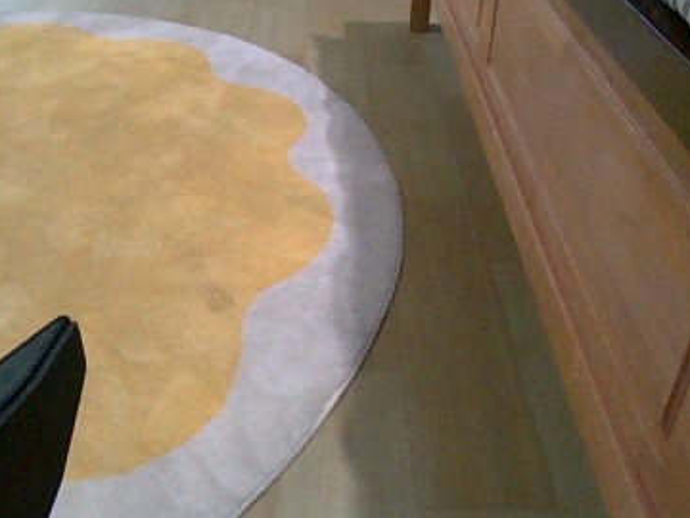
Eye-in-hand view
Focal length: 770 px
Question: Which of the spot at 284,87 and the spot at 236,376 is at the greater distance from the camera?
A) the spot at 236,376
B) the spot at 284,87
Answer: B

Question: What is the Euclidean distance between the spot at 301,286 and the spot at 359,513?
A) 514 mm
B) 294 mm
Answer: B

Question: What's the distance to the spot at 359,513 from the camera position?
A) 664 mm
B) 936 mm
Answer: A

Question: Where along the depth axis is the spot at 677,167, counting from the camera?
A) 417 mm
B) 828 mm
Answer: A

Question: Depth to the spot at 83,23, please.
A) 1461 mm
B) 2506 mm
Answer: A

